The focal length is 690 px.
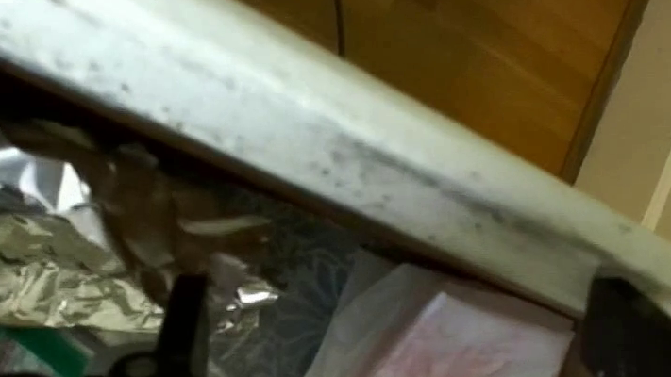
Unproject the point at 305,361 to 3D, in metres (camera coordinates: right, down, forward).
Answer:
(-0.010, 0.057, 0.225)

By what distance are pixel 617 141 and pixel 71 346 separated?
117.1 centimetres

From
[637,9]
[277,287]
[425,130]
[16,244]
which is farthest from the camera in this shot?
[637,9]

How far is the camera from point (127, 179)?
15.8 cm

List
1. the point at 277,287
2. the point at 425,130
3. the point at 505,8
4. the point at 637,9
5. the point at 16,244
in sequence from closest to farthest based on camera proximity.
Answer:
the point at 425,130
the point at 16,244
the point at 277,287
the point at 505,8
the point at 637,9

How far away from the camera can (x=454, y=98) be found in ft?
3.67

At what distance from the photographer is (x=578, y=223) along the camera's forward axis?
146 mm

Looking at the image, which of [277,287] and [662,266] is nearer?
[662,266]

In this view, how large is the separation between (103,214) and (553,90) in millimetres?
1148

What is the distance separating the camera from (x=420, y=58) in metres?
1.08

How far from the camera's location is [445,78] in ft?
3.64

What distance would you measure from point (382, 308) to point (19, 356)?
102 millimetres

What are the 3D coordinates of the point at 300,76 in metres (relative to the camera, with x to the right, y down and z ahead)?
(-0.006, -0.018, 0.114)

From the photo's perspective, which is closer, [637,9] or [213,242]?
[213,242]

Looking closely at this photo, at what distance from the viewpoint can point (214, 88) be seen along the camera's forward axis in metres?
0.11

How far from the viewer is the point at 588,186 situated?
1218 millimetres

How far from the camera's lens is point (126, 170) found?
159mm

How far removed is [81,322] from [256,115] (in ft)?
0.29

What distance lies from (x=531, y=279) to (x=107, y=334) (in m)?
0.11

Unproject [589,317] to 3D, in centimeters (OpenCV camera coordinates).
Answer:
(5.6, 2.9, 16.2)

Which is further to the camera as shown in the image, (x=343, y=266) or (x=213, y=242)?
(x=343, y=266)

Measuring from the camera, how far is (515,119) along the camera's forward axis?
1183mm
